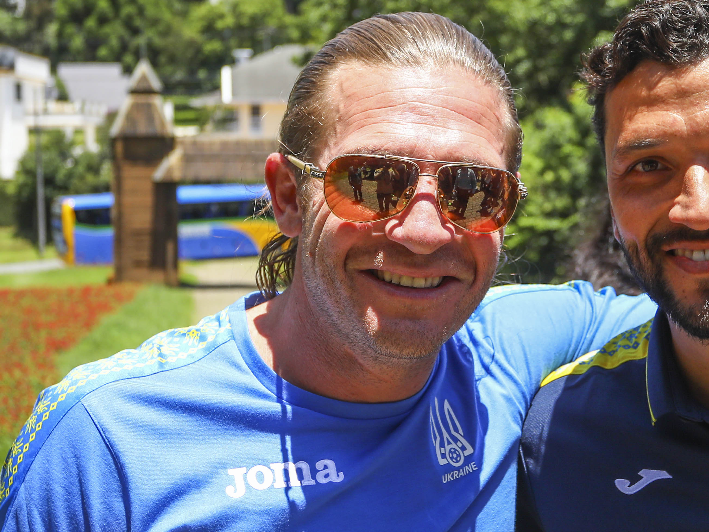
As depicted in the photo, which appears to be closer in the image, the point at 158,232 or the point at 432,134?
the point at 432,134

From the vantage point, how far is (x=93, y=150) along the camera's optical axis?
58.7 metres

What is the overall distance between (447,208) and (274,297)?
522 millimetres

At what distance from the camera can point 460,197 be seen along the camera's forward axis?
2.28 meters

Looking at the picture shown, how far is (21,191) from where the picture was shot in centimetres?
5579

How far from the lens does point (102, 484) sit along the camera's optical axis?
6.74 ft

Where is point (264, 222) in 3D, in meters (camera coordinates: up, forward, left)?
(0.11, 2.96, 0.22)

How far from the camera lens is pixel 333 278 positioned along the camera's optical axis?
2268 mm

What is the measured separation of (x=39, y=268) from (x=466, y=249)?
4236 centimetres

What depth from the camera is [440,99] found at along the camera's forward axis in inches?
91.0

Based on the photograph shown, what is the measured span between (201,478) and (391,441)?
1.25ft

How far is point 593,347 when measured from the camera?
2.99m

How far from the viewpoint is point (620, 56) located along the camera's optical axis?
86.7 inches

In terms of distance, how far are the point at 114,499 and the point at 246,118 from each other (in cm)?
6365

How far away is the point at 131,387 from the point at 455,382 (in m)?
0.71

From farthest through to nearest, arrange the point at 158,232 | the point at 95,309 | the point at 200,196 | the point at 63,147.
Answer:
the point at 63,147, the point at 200,196, the point at 158,232, the point at 95,309

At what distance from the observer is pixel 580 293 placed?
315 centimetres

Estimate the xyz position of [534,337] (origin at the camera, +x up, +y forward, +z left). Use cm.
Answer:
(-17, 282, -43)

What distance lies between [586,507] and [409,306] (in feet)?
1.70

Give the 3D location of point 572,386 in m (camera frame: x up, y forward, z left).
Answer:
(-0.25, 2.46, -0.46)

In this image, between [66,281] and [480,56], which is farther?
[66,281]

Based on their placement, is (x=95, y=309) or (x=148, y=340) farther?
(x=95, y=309)

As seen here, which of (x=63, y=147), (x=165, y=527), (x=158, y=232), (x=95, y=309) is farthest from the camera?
(x=63, y=147)
